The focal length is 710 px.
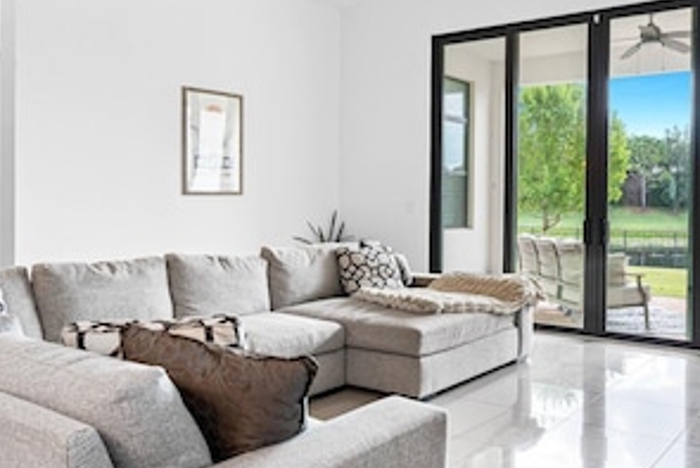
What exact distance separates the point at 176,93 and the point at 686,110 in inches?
161

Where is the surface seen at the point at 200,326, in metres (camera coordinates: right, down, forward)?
(-0.42, 0.27, 2.15)

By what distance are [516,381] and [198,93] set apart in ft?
11.7

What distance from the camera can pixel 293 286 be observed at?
496 centimetres

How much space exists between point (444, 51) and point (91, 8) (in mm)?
3089

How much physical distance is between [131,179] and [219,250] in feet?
3.52

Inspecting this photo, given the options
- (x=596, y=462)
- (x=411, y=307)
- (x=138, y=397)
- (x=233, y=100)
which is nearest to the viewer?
(x=138, y=397)

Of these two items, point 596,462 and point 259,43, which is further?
point 259,43

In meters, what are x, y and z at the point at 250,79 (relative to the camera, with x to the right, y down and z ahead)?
(-0.88, -1.42, 6.64)

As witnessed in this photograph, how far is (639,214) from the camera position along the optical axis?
5564mm

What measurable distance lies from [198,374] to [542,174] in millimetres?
4939

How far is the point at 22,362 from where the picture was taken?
1.78 metres

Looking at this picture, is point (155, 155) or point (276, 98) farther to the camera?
point (276, 98)

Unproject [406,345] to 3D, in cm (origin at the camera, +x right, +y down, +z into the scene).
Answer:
(34, 64, 412)

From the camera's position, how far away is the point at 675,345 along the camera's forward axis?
5.35 m

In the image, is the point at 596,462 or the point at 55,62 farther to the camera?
the point at 55,62

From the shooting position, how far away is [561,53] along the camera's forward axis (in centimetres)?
600

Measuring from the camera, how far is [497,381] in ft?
14.9

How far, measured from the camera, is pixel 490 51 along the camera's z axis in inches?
255

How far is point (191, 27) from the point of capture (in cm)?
610

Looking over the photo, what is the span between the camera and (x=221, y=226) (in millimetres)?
6449

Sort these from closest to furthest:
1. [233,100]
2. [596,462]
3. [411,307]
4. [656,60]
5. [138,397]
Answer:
[138,397] → [596,462] → [411,307] → [656,60] → [233,100]

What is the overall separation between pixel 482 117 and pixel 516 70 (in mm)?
559
